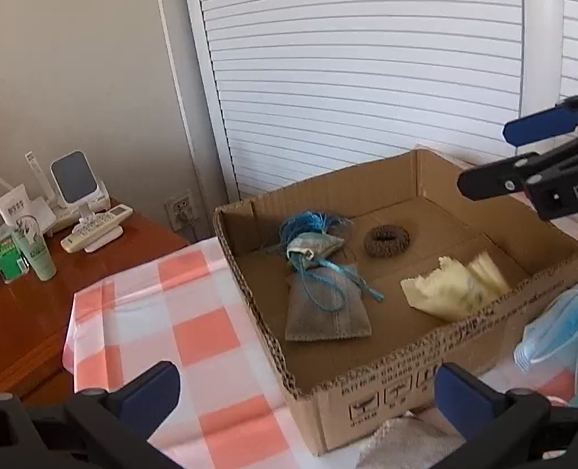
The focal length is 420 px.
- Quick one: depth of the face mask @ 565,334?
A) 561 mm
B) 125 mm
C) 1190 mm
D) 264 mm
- D
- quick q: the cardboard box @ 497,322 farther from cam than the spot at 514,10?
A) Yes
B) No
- B
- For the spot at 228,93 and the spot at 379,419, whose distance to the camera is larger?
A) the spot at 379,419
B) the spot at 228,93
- B
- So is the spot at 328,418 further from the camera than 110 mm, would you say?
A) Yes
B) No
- A
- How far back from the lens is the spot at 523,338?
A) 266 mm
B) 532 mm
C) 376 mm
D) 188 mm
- A
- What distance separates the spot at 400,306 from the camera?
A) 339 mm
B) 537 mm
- A
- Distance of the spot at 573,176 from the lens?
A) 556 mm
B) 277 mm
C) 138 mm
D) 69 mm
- C
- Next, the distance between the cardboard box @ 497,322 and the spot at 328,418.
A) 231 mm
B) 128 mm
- B
